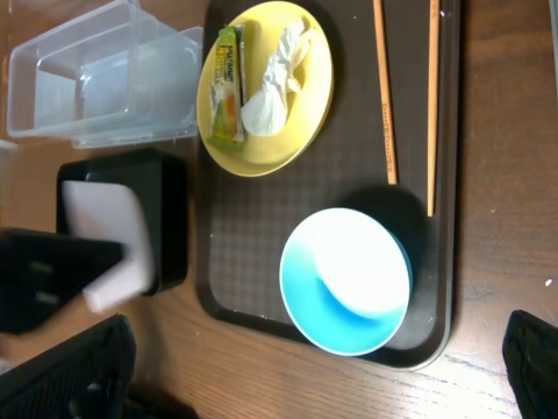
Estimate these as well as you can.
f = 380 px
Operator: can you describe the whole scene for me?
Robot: it's a view from above of a wooden table with a dark tray that has a bowl, a dish with what looks like trash in it, and a pair of chopstick-like sticks. to the left of the tray are a clear plastic container and a black container. dark gripper parts show at the lower edges, and a blurry dark and white shape is close to the camera on the left.
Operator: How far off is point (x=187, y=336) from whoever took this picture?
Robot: around 488 mm
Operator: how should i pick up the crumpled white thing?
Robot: pinch it gently from above and lift it straight up out of the dish.
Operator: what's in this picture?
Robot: a dark tray on a wooden table holds a blue bowl, two thin sticks and a yellow dish with a wrapper and a crumpled white scrap, with a clear plastic container and a black container beside it.
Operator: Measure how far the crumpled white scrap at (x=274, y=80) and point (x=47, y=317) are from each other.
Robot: around 270 mm
